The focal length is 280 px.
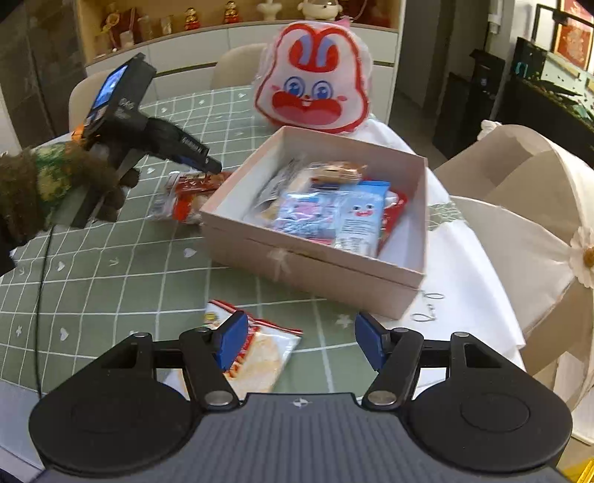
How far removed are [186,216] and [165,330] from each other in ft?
0.465

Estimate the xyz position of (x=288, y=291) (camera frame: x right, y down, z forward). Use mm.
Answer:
(-11, 38, 259)

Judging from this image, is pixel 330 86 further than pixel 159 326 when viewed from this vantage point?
Yes

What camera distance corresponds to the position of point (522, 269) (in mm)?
294

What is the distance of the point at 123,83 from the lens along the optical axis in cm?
17.8

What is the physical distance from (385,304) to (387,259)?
68 mm

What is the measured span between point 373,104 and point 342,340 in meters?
1.439

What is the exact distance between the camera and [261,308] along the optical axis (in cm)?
24.7

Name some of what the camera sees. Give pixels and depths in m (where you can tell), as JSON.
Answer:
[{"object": "large rabbit-face bag", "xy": [313, 92], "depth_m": 0.412}, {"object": "white cloth", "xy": [463, 268], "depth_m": 0.277}, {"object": "box", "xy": [316, 260], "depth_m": 0.221}, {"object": "fuzzy brown sleeve", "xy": [17, 193]}]

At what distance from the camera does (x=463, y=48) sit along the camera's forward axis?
74.25 inches

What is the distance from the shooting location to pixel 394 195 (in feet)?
1.095

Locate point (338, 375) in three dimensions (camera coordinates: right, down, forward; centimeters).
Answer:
(3.1, 10.1, 20.8)

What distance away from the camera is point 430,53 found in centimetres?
211.1

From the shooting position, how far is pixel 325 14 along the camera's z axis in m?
1.001

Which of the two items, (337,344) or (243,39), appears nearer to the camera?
(337,344)

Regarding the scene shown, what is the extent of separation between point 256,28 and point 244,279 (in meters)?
1.292

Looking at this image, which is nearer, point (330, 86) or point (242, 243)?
point (242, 243)

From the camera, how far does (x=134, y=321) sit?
23.1 centimetres
